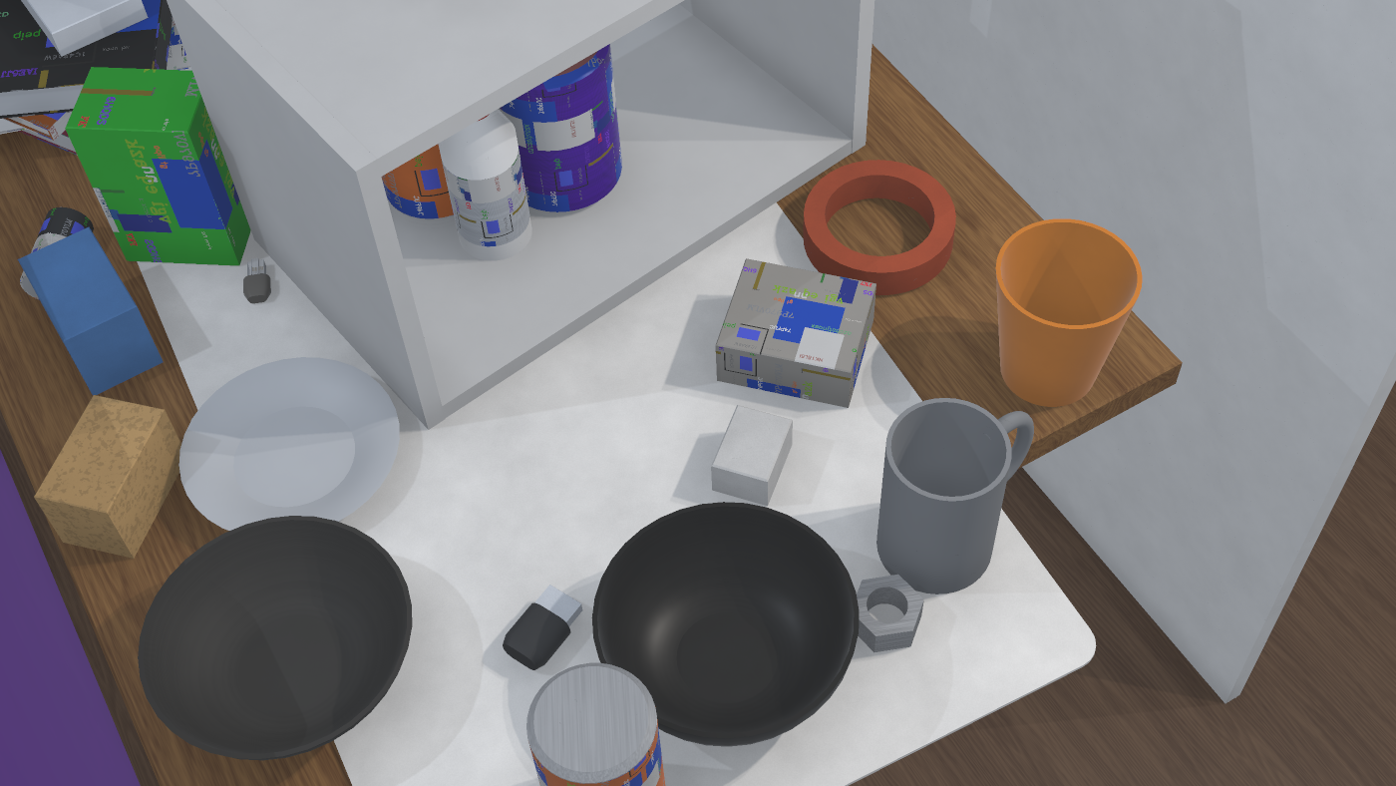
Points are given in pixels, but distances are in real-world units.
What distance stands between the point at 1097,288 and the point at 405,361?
44.5 cm

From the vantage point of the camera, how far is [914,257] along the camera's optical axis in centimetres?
115.7

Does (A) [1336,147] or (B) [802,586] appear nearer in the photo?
(B) [802,586]

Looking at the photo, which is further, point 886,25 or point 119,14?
point 886,25

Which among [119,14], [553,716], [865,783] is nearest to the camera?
[553,716]

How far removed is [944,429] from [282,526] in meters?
0.401

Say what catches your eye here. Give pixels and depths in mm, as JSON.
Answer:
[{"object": "cup", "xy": [1061, 291], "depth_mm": 1118}, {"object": "nut", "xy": [896, 597], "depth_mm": 1017}]

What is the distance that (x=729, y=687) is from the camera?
39.12 inches

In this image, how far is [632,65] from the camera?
1.294 m

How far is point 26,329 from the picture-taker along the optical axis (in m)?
1.181

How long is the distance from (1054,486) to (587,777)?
118.1 cm

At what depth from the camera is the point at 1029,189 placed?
66.34 inches

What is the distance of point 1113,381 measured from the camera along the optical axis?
3.685 feet

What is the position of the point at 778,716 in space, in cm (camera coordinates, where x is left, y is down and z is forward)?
(-4.6, 18.5, 97.1)

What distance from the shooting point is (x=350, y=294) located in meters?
1.082

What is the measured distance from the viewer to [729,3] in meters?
1.272

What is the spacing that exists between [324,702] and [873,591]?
33.0 cm

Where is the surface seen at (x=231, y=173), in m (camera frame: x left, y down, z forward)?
(0.318, -0.150, 1.160)
